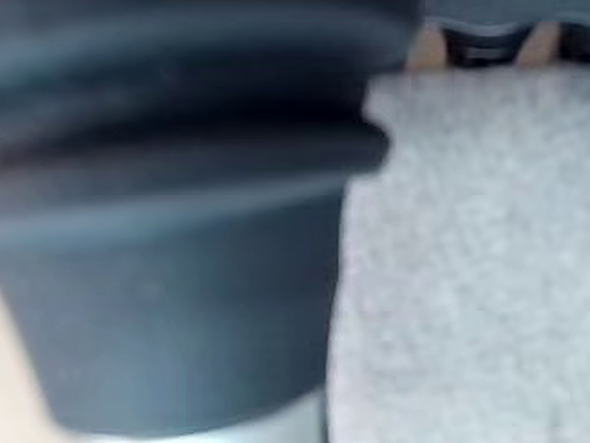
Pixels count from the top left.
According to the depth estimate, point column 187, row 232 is 6.6cm from the camera.
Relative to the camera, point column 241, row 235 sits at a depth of 6.8cm.
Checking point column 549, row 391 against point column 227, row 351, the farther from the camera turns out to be point column 549, row 391.
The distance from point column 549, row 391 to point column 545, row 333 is 1.5cm.
